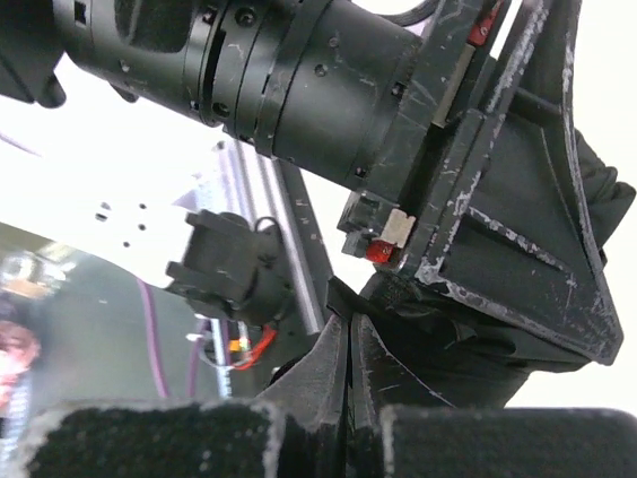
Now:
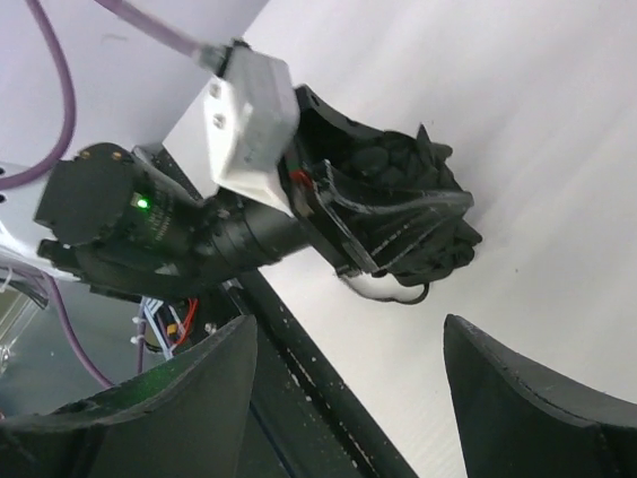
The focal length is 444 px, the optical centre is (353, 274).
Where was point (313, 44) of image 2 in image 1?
hidden
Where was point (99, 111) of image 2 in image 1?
hidden
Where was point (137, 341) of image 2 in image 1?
[194, 340]
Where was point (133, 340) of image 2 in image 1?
[190, 337]
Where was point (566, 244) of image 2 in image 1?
out of view
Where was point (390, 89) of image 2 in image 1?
hidden
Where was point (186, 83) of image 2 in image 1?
hidden
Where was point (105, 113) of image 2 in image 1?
hidden
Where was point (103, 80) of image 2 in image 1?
hidden
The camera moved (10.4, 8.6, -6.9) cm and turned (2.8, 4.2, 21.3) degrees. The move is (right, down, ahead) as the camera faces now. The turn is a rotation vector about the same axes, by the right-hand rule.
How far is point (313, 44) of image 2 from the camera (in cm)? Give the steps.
Match in image 1: hidden, so can't triangulate
Depth ≈ 58.0 cm
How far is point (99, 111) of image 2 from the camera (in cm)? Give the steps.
Match in image 1: hidden, so can't triangulate
Depth ≈ 67.4 cm
